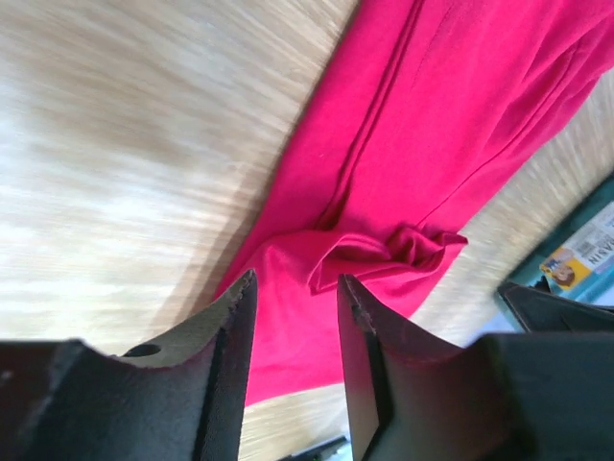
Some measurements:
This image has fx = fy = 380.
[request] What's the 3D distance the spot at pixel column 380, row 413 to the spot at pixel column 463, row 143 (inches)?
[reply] 7.8 in
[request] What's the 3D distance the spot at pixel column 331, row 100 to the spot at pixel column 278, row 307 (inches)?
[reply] 5.0 in
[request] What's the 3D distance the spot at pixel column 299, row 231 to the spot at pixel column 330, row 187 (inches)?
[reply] 1.1 in
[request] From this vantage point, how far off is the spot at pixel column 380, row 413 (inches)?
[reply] 2.7 in
